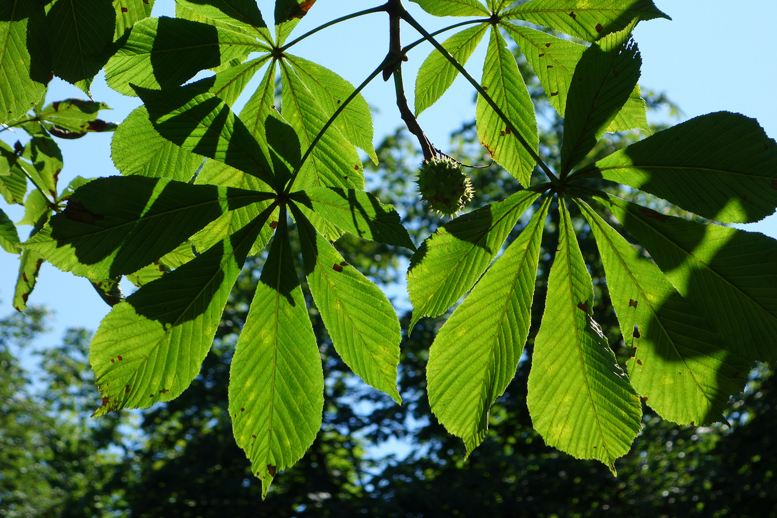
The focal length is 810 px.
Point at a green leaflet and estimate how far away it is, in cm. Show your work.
Pixel: (276, 369)
Edges: (263, 497), (281, 216)
Size in the image = sqrt((281 - 263)^2 + (497 - 216)^2) = 282 px
True size: about 17.0 cm
Distance from the camera = focal length * true size / size in the image = 810 * 17.0 / 282 = 48.8 cm
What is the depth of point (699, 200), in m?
0.465
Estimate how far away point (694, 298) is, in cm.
47.1
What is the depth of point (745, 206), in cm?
45.7
